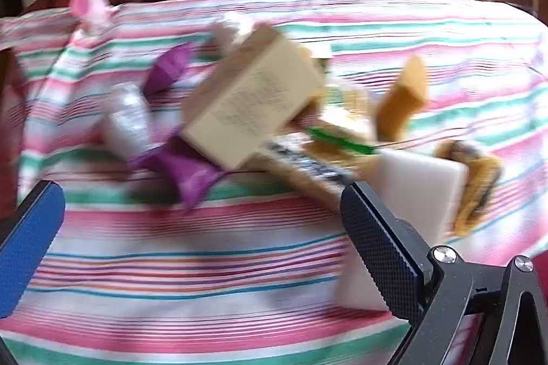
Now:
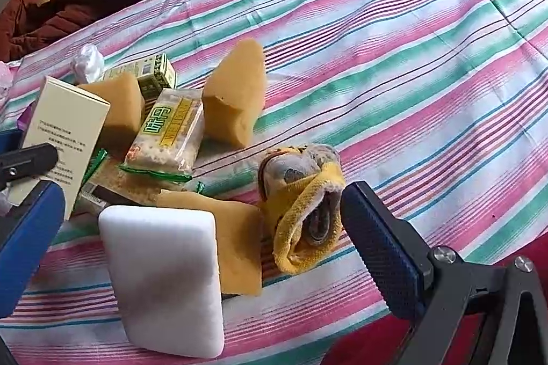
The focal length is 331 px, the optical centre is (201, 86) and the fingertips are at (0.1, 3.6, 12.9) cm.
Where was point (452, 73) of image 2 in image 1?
[527, 126]
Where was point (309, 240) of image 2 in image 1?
[475, 208]
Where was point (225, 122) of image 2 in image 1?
[402, 112]
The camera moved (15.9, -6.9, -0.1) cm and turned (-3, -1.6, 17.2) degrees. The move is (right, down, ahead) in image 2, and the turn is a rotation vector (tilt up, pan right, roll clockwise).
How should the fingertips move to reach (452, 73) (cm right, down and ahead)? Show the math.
Same point in image 1: (527, 126)
Lens distortion: too large to triangulate
Depth ≈ 22.6 cm
Right of the camera ≈ 21.8 cm
Down from the camera ≈ -1.1 cm
Offset = (right, down, depth) - fingertips = (21.8, -1.1, 22.6) - (0.1, 3.6, 12.9) = (21.7, -4.7, 9.7) cm
Is that point where the fingertips would close? no
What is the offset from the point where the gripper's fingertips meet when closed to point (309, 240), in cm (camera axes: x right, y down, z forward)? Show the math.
Same point in image 1: (475, 208)
Lens distortion: too large to triangulate
Depth ≈ 16.4 cm
Right of the camera ≈ 6.1 cm
Down from the camera ≈ 8.6 cm
Offset = (right, down, depth) - fingertips = (6.1, 8.6, 16.4) - (0.1, 3.6, 12.9) = (6.0, 5.0, 3.5) cm
Is that point where the fingertips would close? no
